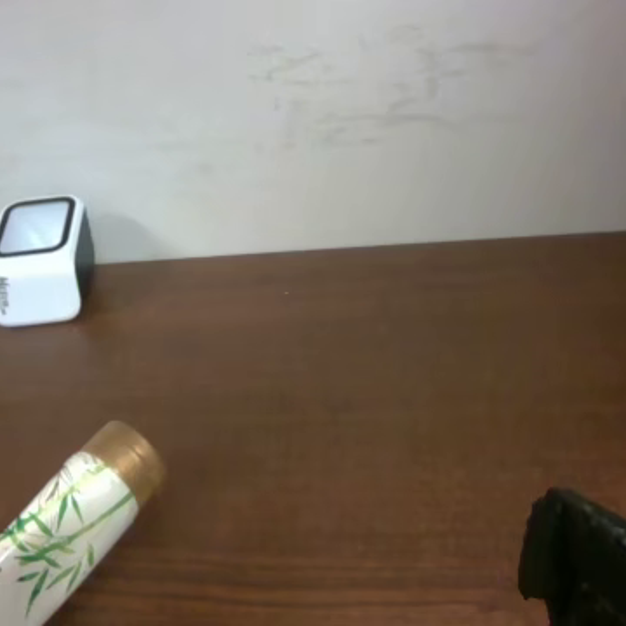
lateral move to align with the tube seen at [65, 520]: 8.6 centimetres left
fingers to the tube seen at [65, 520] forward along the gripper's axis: 13.3 centimetres
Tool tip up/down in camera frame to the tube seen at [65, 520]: down
